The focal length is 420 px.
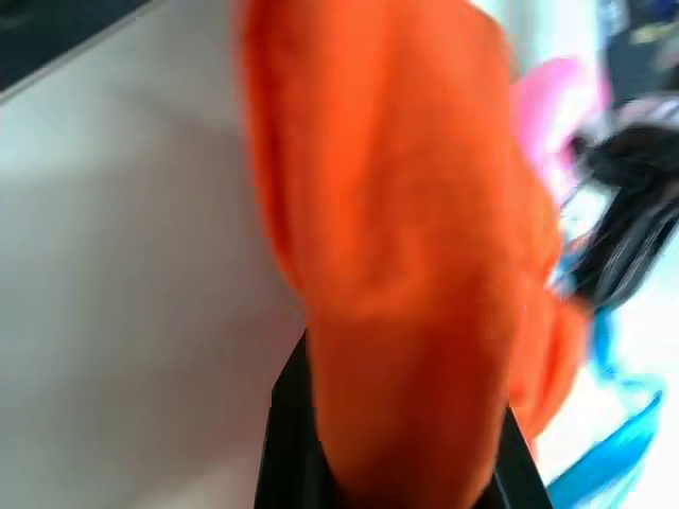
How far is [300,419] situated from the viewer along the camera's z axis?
0.063 meters

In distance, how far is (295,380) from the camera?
65 millimetres

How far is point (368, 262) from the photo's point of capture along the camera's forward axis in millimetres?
58

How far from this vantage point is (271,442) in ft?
0.198

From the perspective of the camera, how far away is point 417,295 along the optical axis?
0.056m

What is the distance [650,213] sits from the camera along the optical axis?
0.552 ft

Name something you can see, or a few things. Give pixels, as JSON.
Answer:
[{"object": "fabric", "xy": [404, 264]}]

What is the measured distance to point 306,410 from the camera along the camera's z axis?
0.063 meters

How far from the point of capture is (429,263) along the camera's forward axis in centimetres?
5.4
